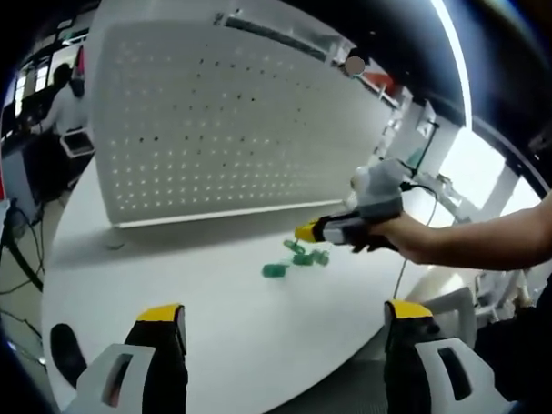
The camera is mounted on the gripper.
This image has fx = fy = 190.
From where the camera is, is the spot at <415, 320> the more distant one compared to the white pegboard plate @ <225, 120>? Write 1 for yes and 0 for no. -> 0
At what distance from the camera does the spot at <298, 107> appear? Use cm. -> Roughly 34.7 cm.
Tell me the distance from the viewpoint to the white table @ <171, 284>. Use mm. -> The white table @ <171, 284> sits about 262 mm away.
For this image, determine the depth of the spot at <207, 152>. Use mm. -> 320 mm from the camera.
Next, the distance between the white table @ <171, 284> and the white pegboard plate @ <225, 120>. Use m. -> Looks like 0.285 m.
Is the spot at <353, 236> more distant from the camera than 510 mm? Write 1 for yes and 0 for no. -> 0
